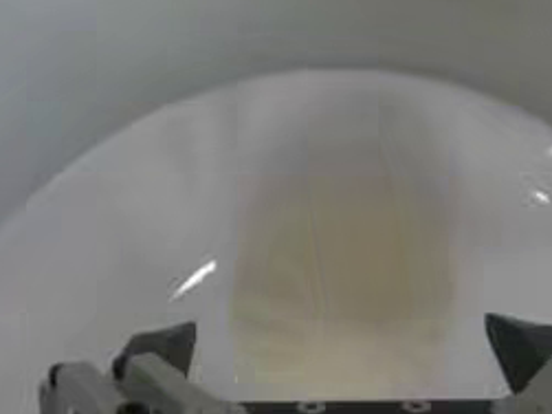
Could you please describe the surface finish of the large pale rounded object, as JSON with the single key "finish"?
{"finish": "smooth and shiny"}
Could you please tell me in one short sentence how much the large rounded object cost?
I'm sorry, but the photo can't tell me its price.
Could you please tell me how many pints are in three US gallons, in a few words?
24 US pints.
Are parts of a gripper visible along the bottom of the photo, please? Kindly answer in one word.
Yes
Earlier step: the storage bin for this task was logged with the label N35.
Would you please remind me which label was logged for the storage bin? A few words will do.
The label was N35.
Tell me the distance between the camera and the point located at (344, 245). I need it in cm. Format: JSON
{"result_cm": 26.3}
